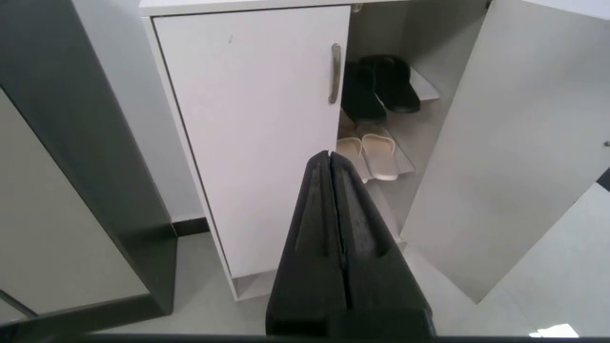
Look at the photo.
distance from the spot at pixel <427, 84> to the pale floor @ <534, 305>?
~0.837m
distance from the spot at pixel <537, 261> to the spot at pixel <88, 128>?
~1.415m
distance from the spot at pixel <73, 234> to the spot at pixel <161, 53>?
~0.434m
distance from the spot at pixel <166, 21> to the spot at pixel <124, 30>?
~0.343m
